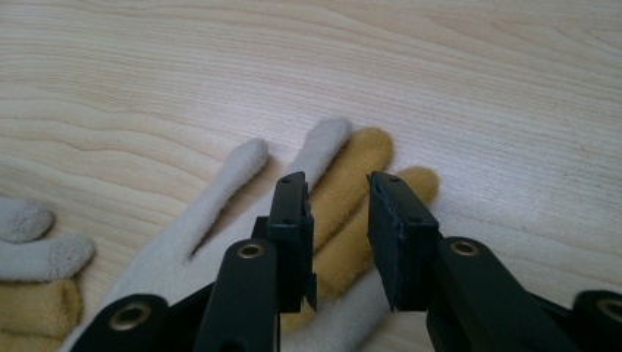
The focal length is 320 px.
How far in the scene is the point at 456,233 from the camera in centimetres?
13.2

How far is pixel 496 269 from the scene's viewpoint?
0.201 feet

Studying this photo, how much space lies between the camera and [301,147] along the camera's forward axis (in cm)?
16.1

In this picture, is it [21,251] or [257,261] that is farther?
[21,251]

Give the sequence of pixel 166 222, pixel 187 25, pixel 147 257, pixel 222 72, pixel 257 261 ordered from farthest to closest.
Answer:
pixel 187 25, pixel 222 72, pixel 166 222, pixel 147 257, pixel 257 261

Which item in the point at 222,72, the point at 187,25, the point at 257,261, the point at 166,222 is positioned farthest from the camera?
the point at 187,25

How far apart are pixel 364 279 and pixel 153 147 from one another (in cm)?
13.7

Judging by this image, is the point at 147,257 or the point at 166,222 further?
the point at 166,222

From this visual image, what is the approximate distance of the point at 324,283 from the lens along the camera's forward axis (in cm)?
12.2

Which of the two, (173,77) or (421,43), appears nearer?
(421,43)

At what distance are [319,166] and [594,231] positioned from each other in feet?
0.361

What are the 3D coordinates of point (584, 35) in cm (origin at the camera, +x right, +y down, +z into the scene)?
(13.1, -6.7, 15.2)

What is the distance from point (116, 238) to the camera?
163mm

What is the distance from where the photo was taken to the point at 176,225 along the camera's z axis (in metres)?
0.144

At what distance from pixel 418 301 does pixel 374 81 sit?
122 millimetres

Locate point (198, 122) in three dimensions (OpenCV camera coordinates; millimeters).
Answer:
(-63, -30, 180)

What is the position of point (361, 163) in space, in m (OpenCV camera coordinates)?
(0.023, -0.005, 0.143)

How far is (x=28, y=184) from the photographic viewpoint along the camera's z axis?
190 mm

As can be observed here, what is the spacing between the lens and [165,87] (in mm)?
197

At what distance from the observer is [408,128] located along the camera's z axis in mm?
153

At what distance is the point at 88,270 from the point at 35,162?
3.49 inches

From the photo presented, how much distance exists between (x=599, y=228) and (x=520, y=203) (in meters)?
0.028

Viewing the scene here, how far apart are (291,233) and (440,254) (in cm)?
3.2
